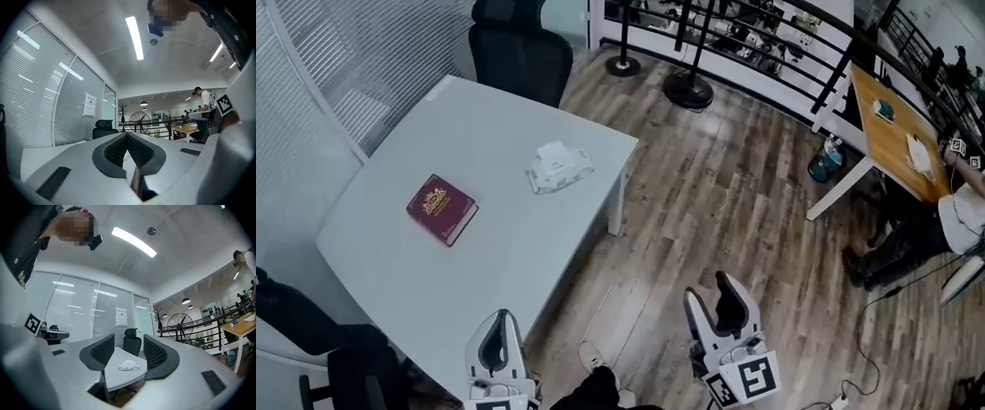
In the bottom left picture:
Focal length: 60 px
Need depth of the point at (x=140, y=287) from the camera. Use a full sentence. The range from the camera to the point at (x=140, y=287) is 241.4 centimeters.
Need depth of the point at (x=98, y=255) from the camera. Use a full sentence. Along the camera's viewing axis, the point at (x=98, y=255) is 168.2 centimeters out.
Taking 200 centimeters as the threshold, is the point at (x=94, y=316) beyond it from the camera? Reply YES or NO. NO
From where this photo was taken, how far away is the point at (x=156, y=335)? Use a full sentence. From the lens, the point at (x=156, y=335) is about 200.0 centimeters away.
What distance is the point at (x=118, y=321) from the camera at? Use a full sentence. The distance between the lens and the point at (x=118, y=321) is 143.4 centimeters.
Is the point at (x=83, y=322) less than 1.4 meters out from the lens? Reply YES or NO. YES
